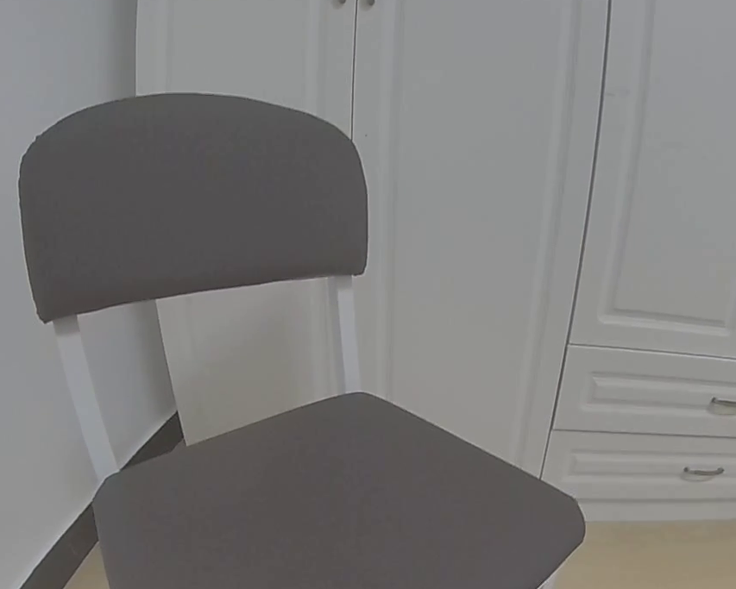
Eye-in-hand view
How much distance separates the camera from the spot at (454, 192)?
about 74.9 cm
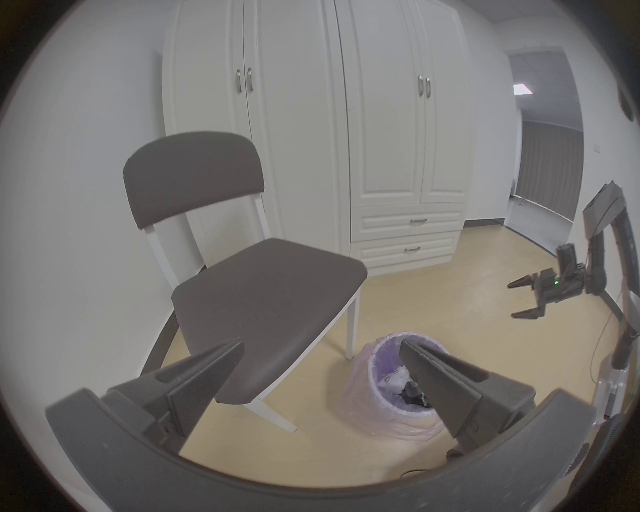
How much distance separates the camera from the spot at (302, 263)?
about 41.9 cm
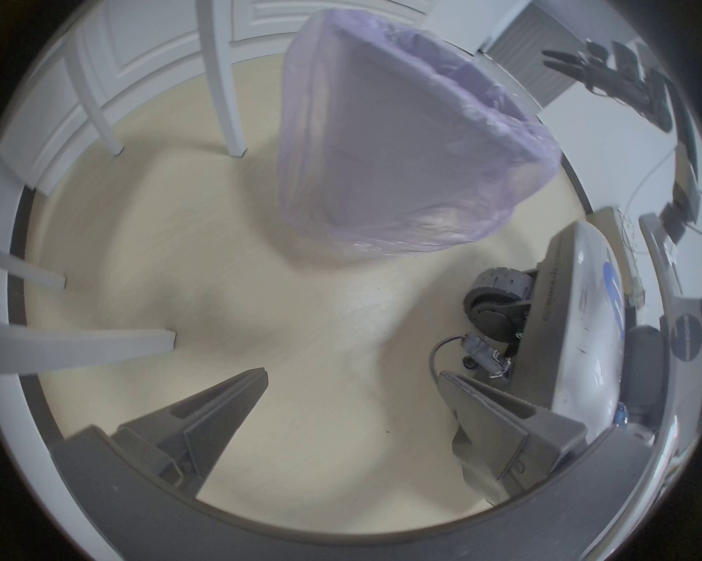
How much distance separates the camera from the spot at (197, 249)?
about 23.4 cm
